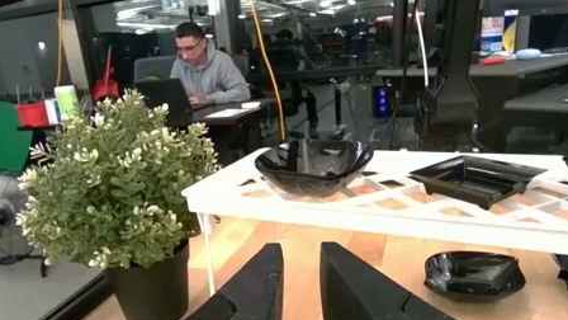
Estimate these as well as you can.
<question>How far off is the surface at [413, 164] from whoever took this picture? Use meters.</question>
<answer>0.348 m.</answer>
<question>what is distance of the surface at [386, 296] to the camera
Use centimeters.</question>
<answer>7.3 cm.</answer>
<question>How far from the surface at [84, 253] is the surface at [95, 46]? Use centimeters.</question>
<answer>422.2 cm.</answer>
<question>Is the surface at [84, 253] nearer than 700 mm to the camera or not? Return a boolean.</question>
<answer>True</answer>
